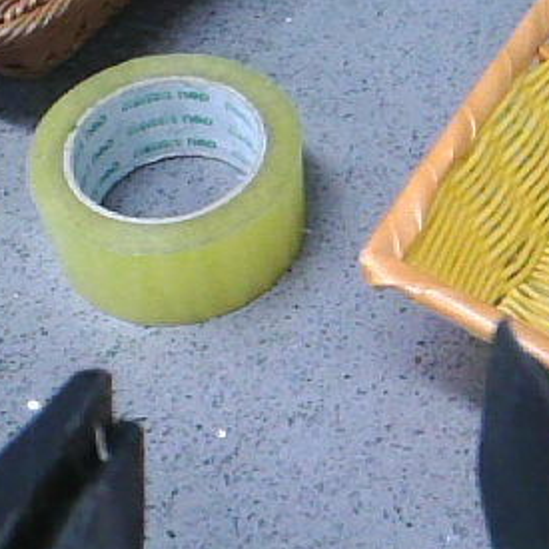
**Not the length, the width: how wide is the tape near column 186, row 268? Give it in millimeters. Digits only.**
105

